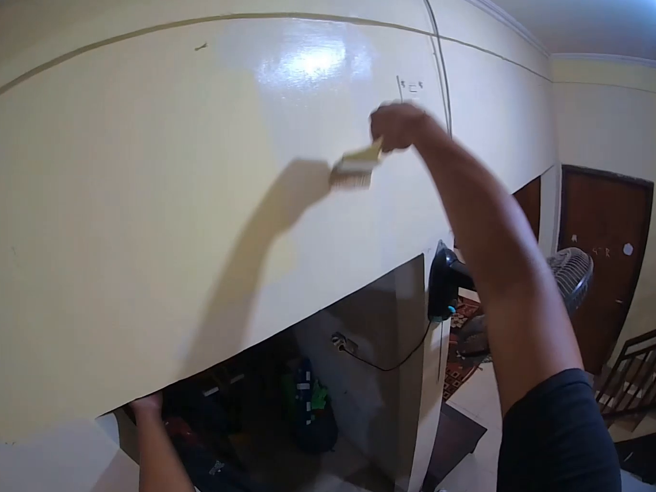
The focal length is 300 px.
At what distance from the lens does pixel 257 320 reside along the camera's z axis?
52.9cm

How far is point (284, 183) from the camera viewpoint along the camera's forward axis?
51.6 centimetres

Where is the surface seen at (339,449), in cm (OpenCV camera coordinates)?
(12.9, 174.0, 209.4)

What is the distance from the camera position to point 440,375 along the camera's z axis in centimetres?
106.7

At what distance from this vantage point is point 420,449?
4.105ft

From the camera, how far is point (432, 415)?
3.898 ft

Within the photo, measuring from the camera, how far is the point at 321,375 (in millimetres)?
2101

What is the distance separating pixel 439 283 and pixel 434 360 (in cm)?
35.2

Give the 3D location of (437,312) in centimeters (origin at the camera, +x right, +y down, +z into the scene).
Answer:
(35.2, 20.8, 87.9)

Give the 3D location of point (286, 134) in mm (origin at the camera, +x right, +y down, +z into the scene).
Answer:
(-74, -204, 507)

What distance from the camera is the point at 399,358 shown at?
3.629 ft

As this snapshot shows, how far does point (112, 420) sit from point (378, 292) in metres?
0.903

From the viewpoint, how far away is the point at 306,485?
2.011m

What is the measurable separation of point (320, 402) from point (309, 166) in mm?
2066

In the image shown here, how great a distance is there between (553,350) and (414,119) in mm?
324

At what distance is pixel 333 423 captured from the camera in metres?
2.101
